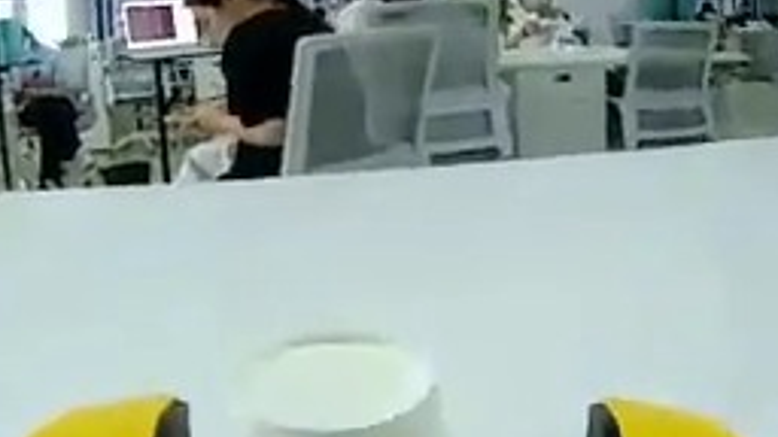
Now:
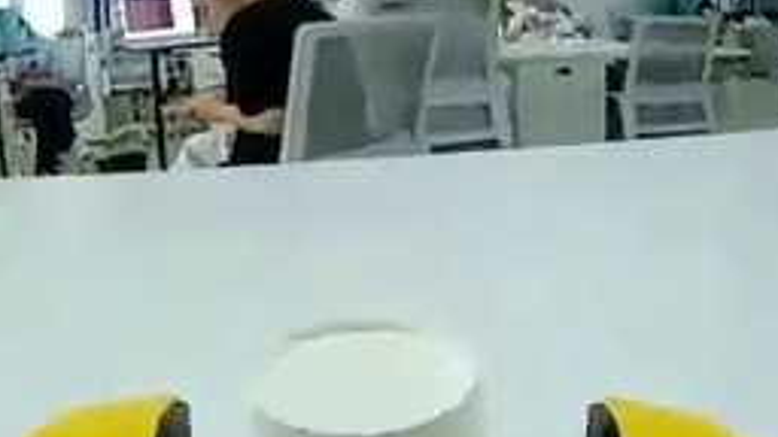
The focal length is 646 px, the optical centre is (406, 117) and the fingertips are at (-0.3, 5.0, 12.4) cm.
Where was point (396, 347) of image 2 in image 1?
[365, 357]
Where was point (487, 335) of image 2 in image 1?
[478, 341]
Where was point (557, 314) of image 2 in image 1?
[547, 324]
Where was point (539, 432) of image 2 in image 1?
[535, 433]
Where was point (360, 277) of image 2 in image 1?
[357, 290]
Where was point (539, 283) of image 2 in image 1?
[530, 295]
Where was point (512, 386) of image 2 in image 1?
[500, 392]
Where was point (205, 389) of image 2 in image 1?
[200, 391]
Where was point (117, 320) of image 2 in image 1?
[123, 331]
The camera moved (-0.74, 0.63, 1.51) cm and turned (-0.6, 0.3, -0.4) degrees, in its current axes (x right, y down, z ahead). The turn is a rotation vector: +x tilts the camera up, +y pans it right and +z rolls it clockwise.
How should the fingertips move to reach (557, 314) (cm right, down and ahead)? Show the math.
Same point in image 1: (547, 324)
Lens distortion: too large to triangulate
Estimated depth ≈ 32.4 cm
Right of the camera ≈ 8.0 cm
Down from the camera ≈ 10.4 cm
Offset = (right, down, depth) - fingertips = (8.0, 10.4, 32.4) - (-0.3, 5.0, 12.4) = (8.3, 5.4, 20.0) cm
Would the fingertips close on that exact spot? no
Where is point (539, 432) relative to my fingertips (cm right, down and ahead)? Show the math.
Same point in image 1: (535, 433)
Lens distortion: too large to triangulate
Estimated depth ≈ 22.2 cm
Right of the camera ≈ 5.1 cm
Down from the camera ≈ 12.0 cm
Offset = (right, down, depth) - fingertips = (5.1, 12.0, 22.2) - (-0.3, 5.0, 12.4) = (5.4, 7.0, 9.8) cm
Would the fingertips close on that exact spot? no
